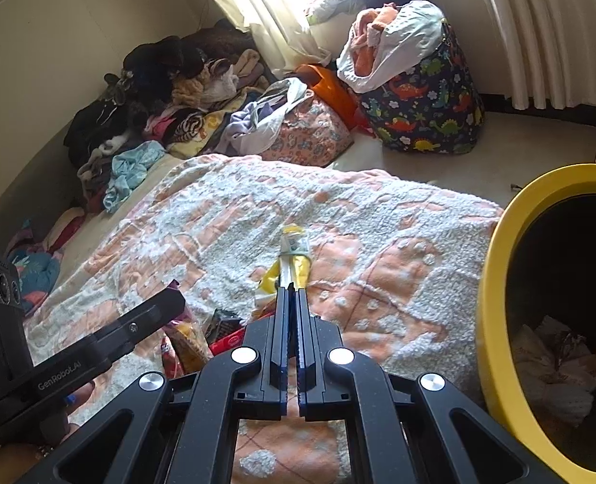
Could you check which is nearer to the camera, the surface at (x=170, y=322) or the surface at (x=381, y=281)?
surface at (x=170, y=322)
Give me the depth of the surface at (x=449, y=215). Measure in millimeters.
273
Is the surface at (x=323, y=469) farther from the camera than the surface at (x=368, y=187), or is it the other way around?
surface at (x=368, y=187)
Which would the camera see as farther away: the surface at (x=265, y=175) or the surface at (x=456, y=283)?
surface at (x=265, y=175)
